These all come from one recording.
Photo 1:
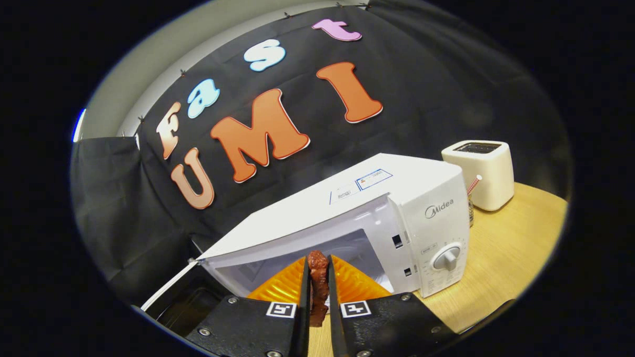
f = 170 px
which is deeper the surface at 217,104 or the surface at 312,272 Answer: The surface at 217,104
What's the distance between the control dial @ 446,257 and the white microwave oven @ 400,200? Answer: ~10.6 centimetres
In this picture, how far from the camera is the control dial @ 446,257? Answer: ~12.3 centimetres
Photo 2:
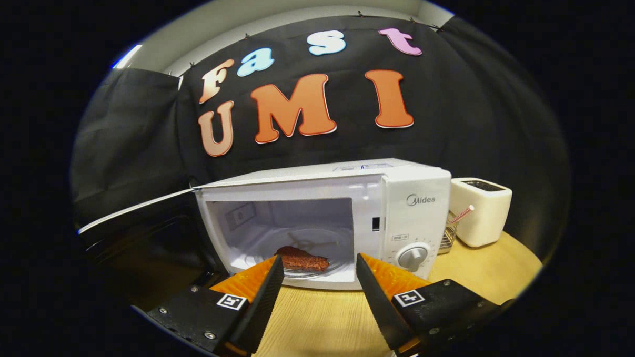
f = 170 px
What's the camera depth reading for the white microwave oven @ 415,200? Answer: ~15.4 centimetres
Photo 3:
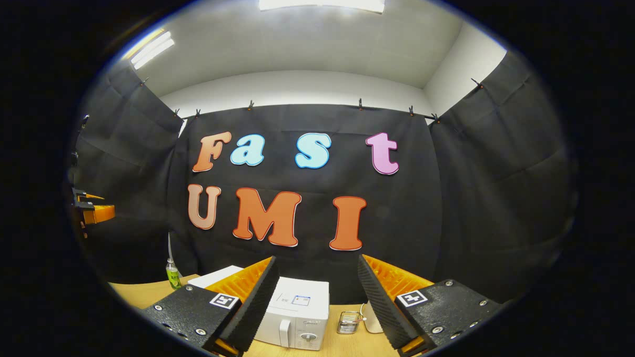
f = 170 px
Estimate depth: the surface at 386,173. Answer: ~81.3 centimetres
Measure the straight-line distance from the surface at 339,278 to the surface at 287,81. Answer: ~253.1 centimetres
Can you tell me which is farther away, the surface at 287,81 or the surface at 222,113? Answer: The surface at 287,81
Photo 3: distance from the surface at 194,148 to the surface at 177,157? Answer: ~16.7 centimetres
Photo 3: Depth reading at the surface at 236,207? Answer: ~77.9 centimetres
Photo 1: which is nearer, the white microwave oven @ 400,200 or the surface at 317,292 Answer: The surface at 317,292
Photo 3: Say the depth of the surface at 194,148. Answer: ~93.3 centimetres
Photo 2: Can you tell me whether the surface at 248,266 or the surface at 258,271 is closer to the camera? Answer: The surface at 258,271
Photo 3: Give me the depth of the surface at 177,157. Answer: ~88.6 centimetres
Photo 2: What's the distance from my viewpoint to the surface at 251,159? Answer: ~68.8 centimetres
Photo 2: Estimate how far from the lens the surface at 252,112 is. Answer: ~65.3 centimetres
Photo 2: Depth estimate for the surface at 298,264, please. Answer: ~28.5 centimetres
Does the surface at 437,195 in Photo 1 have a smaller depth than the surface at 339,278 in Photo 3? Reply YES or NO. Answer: YES
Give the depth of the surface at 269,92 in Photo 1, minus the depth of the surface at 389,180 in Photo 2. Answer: 38.3 centimetres
